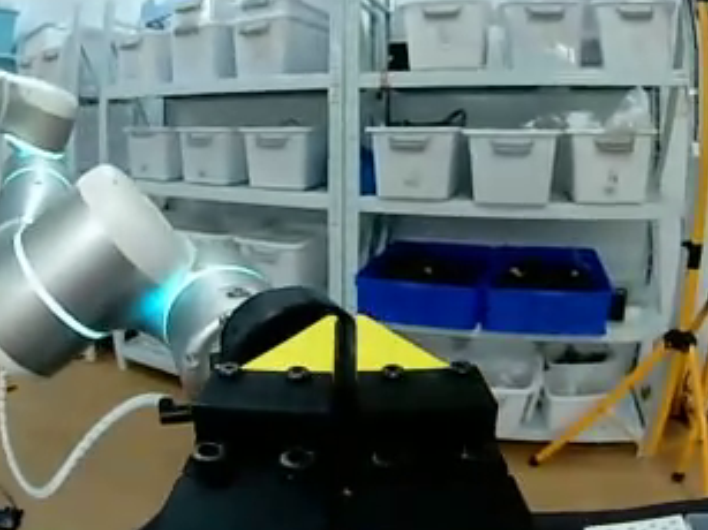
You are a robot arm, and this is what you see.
<question>Find the depth of the spot at x=8, y=26. (Unit: meters) Leave out the unit.</question>
<answer>2.43</answer>
<question>Distance from camera: which is greater, the spot at x=305, y=65 or the spot at x=483, y=229?</question>
<answer>spot at x=483, y=229</answer>
<question>Which is farther away in this picture, the spot at x=591, y=494 or the spot at x=702, y=35?</question>
<answer>spot at x=591, y=494</answer>
<question>Quick check: how far is the spot at x=70, y=254 from the spot at x=483, y=229, in meters? Leave out the unit.</question>
<answer>1.93</answer>
<question>Estimate the distance from the camera to the spot at x=70, y=254. (Unit: meters) Leave out the unit.</question>
<answer>0.29</answer>
